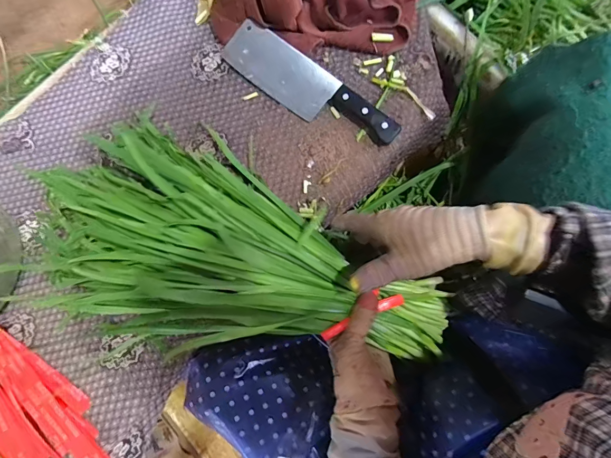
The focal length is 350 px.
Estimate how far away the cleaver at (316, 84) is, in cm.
46.5
